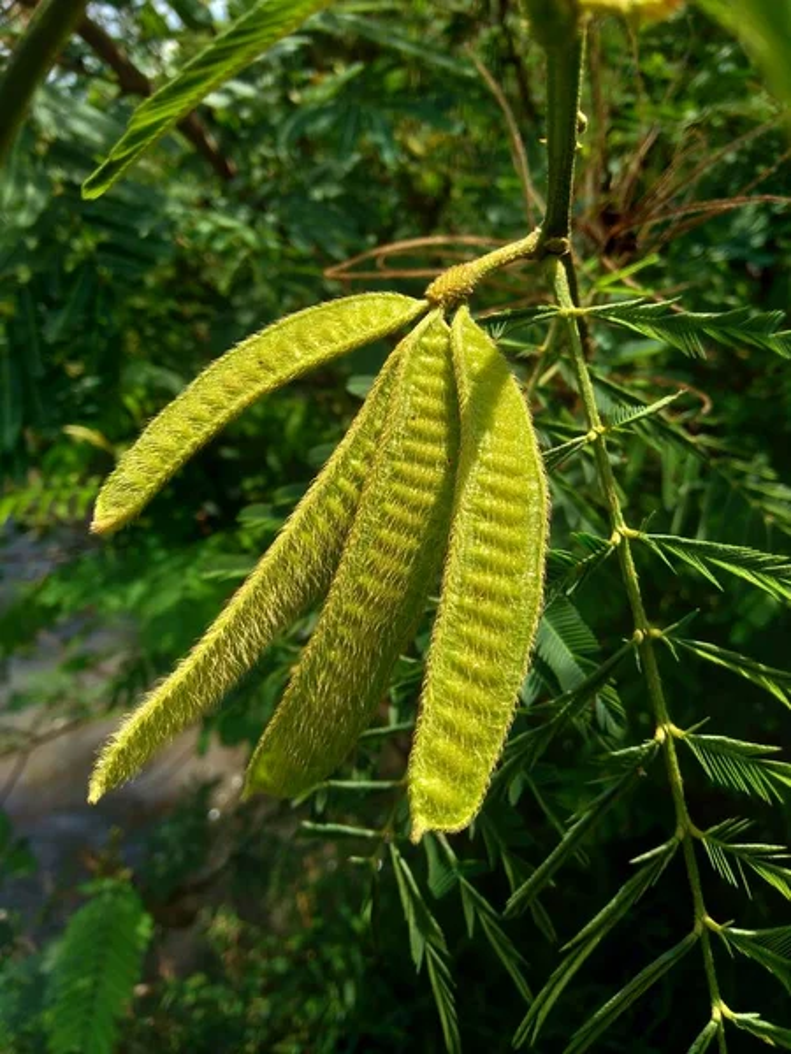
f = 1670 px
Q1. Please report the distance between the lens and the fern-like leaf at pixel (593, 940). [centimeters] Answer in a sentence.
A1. It's roughly 21.8 cm from the lens.

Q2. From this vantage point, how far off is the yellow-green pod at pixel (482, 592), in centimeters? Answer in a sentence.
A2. That's 20.1 cm.

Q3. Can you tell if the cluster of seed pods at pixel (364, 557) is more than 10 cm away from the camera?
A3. Yes.

